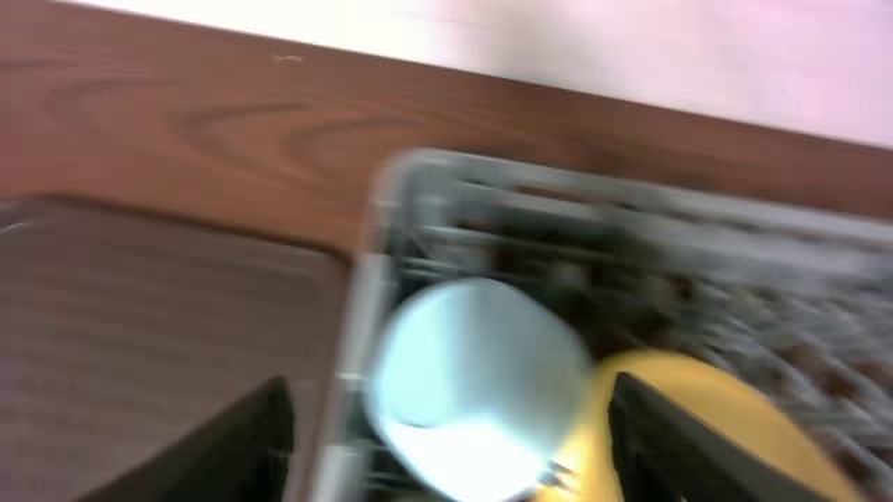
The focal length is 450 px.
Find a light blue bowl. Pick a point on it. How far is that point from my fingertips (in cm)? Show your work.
Where the fingertips would meet: at (441, 415), depth: about 9.5 cm
Light blue bowl: at (475, 384), depth: about 21.0 cm
Forward = object depth - fingertip depth = 21.0 - 9.5 = 11.5 cm
Right of the fingertips: about 1.5 cm
Down from the fingertips: about 2.8 cm
Total distance = sqrt(forward^2 + right^2 + down^2) = sqrt(11.5^2 + 1.5^2 + 2.8^2) = 11.9 cm
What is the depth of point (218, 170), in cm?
35.9
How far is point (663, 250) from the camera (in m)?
0.310
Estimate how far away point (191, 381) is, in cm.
30.5
